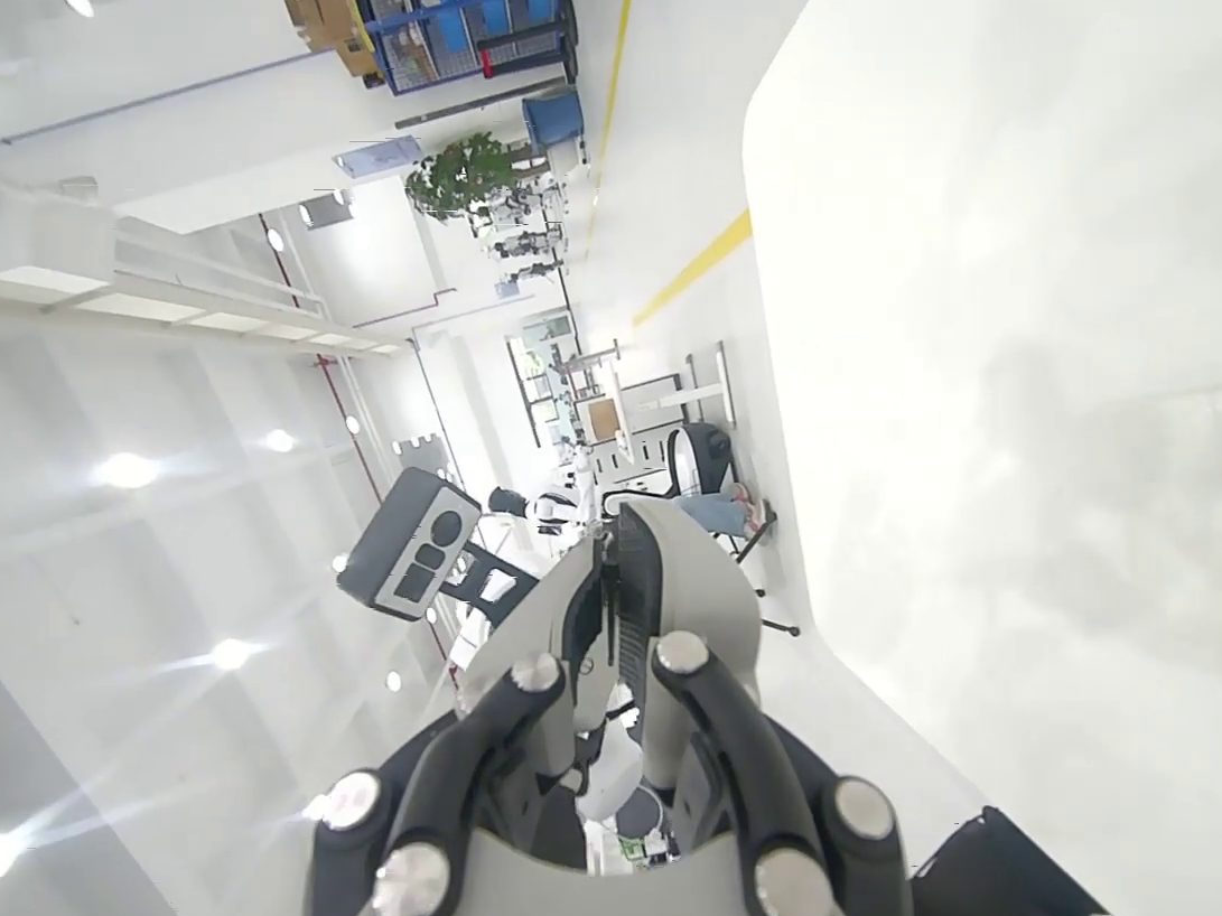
- wondering how long the green plant near (467, 171) is
In meters, please. Reply in plain English.
- Judging from the image, the green plant near (467, 171) is about 1.04 m long.
- What distance is the green plant near (467, 171) from the camera at in meters? Reply in plain English.
- In camera coordinates, the green plant near (467, 171) has a depth of 4.67 m.
